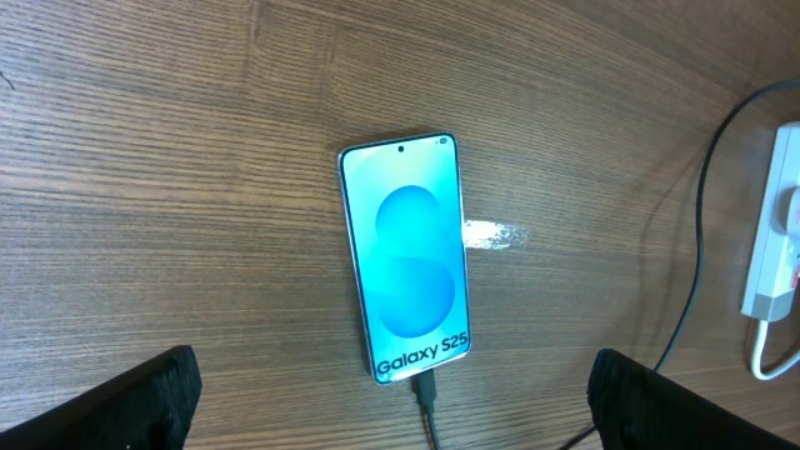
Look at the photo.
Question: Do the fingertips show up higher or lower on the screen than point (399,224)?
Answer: Lower.

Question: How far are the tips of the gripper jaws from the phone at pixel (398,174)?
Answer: Approximately 14.0 cm.

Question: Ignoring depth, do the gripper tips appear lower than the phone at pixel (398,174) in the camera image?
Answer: Yes.

